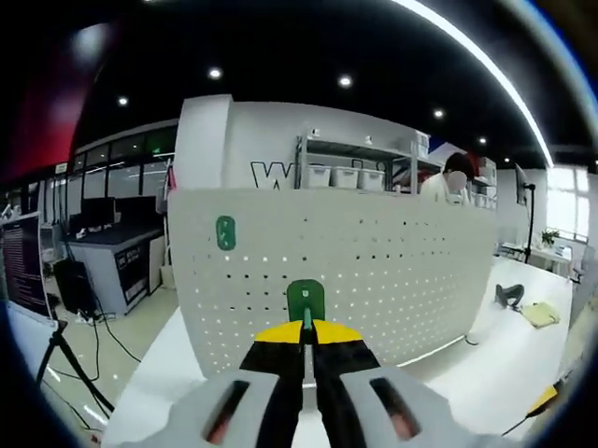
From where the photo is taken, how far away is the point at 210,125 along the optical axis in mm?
2085

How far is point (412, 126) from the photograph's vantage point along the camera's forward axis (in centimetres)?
286.9

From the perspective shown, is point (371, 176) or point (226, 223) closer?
point (226, 223)

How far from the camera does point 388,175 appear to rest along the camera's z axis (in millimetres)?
2810

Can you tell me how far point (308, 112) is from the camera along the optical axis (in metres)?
2.538

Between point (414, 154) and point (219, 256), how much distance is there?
269.7 centimetres

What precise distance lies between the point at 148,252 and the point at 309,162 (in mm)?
2372

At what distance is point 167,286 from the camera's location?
6.659 feet

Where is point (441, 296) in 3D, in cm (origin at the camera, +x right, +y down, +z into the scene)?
(28.6, 14.1, 32.0)

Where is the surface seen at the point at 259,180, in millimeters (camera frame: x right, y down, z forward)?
(-599, -647, 2558)

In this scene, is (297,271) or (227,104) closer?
(297,271)

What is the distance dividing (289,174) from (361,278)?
2.488 m

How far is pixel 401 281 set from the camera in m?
0.293

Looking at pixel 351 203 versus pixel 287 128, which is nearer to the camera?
pixel 351 203

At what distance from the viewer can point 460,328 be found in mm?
363

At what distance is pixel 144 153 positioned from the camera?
8.222ft

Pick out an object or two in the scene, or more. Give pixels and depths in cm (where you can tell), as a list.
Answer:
- person (459,177)
- green hook (307,318): 11.3 cm
- white perforated mounting plate (374,271): 28.1 cm

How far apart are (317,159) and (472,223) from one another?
2527 millimetres
